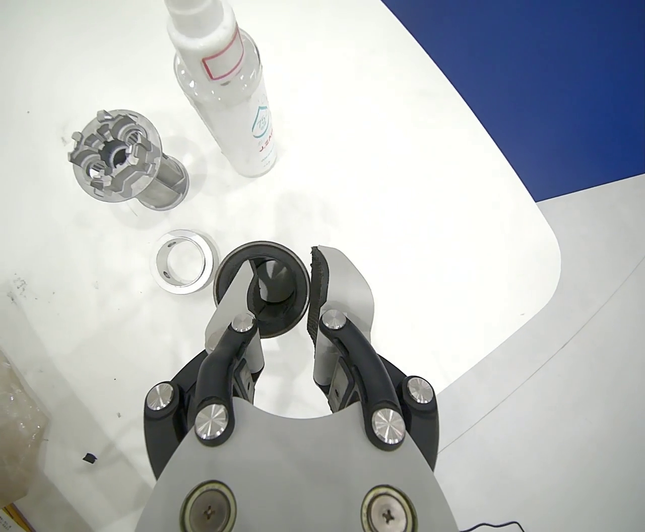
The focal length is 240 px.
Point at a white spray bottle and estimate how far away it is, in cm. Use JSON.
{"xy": [218, 67], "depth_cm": 9.4}
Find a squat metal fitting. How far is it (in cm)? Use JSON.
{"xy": [117, 157], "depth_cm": 14.8}
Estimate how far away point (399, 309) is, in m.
0.195
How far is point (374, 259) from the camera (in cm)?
19.6
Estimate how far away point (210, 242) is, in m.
0.195
